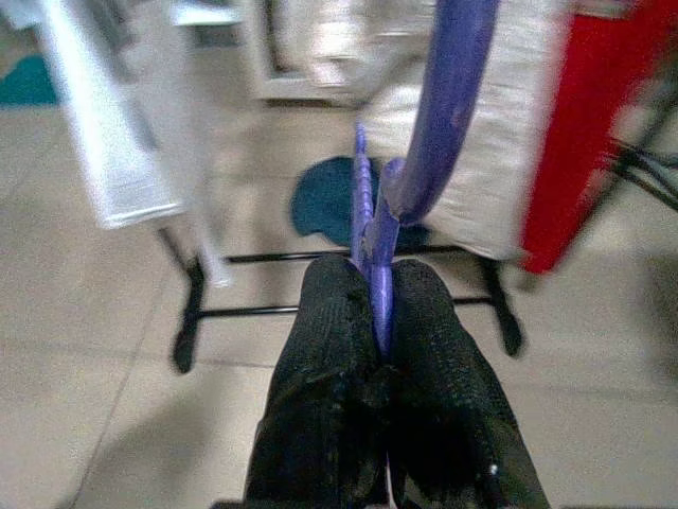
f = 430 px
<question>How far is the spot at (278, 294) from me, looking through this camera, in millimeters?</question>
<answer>908 millimeters</answer>
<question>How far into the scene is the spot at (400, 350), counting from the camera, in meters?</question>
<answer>0.065 meters</answer>
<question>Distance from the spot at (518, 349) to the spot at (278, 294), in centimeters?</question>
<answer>49.3 centimeters</answer>
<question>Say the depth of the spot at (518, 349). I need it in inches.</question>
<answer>32.1 inches</answer>
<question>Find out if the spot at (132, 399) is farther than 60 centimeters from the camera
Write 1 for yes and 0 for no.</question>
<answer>1</answer>
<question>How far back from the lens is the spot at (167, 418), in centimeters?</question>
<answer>78.3 centimeters</answer>
